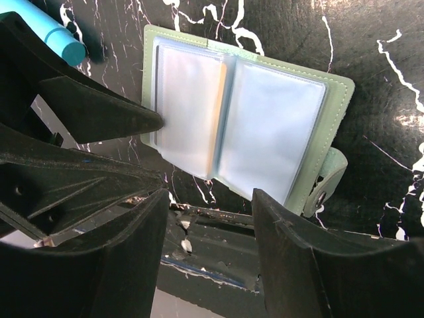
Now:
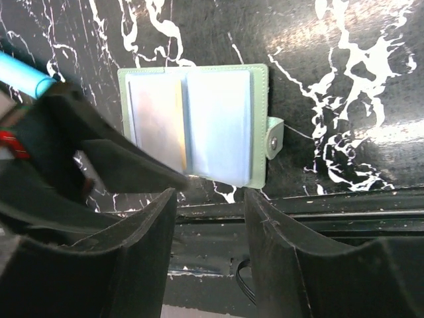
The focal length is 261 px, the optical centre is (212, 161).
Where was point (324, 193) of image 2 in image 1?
[405, 239]
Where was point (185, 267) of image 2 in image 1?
[203, 269]
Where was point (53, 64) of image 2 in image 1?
[67, 9]
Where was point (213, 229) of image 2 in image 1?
[242, 240]
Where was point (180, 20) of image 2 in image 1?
out of view
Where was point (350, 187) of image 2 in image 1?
out of view
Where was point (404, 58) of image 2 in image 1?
out of view
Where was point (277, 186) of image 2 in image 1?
[340, 216]
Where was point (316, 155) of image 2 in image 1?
[409, 192]
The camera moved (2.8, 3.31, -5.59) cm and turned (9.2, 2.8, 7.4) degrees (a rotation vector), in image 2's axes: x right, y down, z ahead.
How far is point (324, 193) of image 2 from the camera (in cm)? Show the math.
Match in image 1: (405, 239)
Lens distortion: small
Corrected for the turn = (405, 239) rotated by (-9.2, -2.8, -7.4) degrees = (407, 257)
Shift in x = 407 - 324 = 83 px
Pixels from centre = 407 - 212 = 195 px
Depth = (focal length * move right - pixels from centre * move ahead) / shift = (261 * 2.8 - 195 * (-5.59)) / 83 = (730.8 - (-1090.05)) / 83 = 1820.85 / 83 = 21.9 cm
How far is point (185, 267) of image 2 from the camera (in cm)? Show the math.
Match in image 1: (203, 269)
Lens distortion: small
Corrected for the turn = (203, 269) rotated by (-9.2, -2.8, -7.4) degrees = (207, 323)
Shift in y = 323 - 267 = 56 px
Pixels from centre = 323 - 161 = 162 px
Depth = (focal length * move down - pixels from centre * move ahead) / shift = (261 * 3.31 - 162 * (-5.59)) / 56 = (863.91 - (-905.58)) / 56 = 1769.49 / 56 = 31.6 cm
